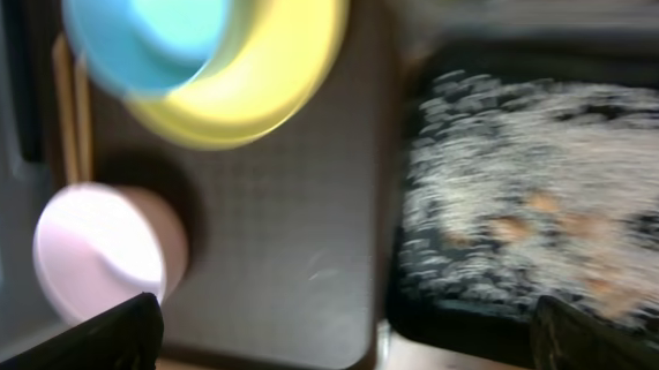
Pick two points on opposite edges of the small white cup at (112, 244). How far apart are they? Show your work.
Physical span ≈ 11.8 cm
Endpoints: (35, 264), (182, 227)
Span in the image = √((182 − 35)² + (264 − 227)²) = 152 px
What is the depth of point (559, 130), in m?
0.234
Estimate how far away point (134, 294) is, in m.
0.337
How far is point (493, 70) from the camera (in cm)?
23.6
